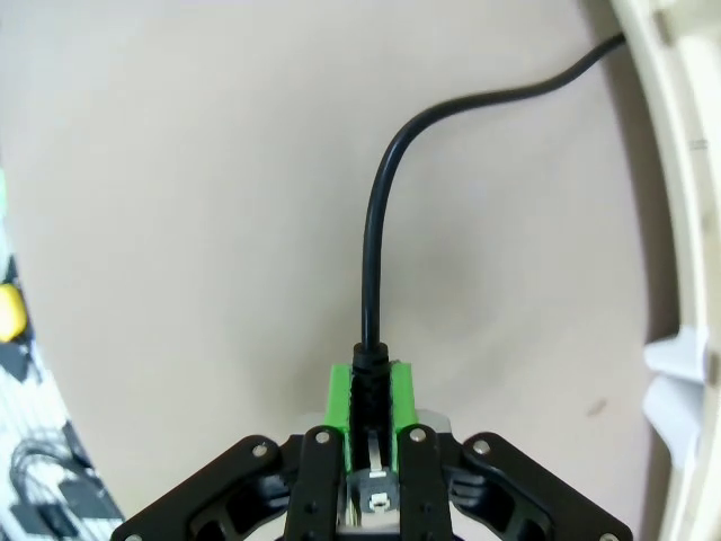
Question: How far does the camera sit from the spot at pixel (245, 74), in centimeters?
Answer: 19.7 centimeters

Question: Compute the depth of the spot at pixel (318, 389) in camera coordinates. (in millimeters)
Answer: 225 millimeters

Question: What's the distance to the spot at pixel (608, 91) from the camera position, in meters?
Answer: 0.195 meters

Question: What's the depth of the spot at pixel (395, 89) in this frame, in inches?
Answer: 7.8 inches

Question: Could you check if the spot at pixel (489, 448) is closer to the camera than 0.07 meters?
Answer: no

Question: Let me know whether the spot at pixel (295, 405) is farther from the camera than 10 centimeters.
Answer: yes

